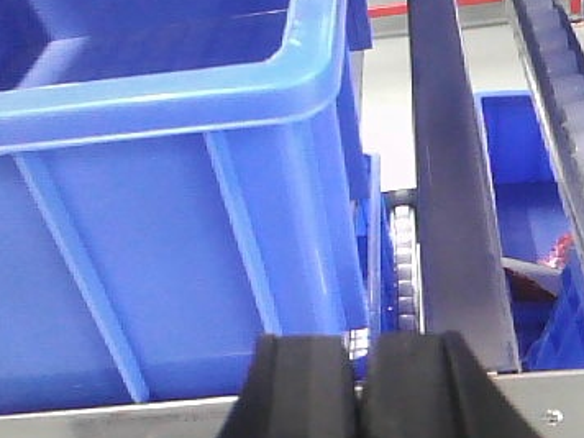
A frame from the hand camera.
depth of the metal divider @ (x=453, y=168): 47 cm.
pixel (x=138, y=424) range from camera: 37 cm.
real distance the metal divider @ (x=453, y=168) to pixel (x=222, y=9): 32 cm.
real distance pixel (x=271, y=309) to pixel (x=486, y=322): 10 cm.
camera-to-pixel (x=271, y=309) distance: 34 cm.
